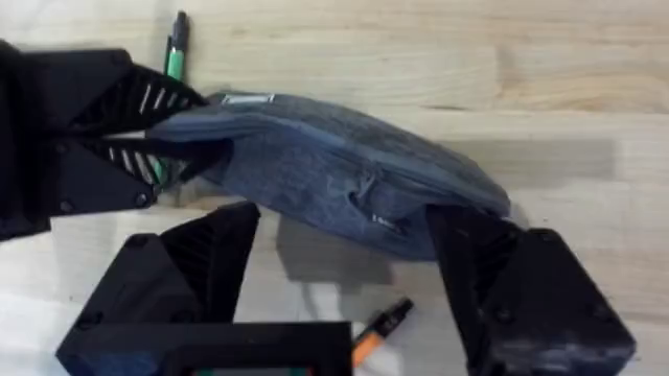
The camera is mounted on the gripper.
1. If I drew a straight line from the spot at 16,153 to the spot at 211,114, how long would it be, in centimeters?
I'd say 9.2cm.
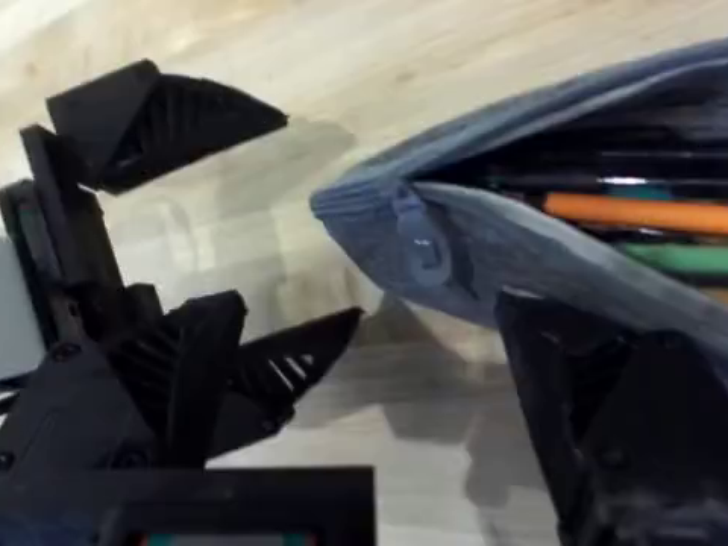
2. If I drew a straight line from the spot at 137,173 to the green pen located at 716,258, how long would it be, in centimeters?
I'd say 24.1cm.
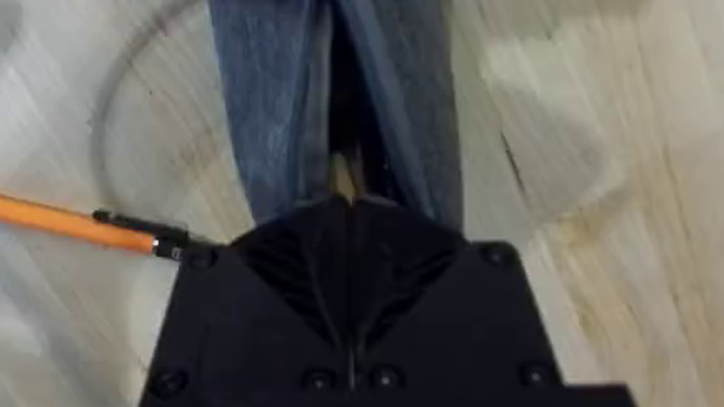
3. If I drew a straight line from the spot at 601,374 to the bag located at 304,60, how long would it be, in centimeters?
I'd say 23.5cm.
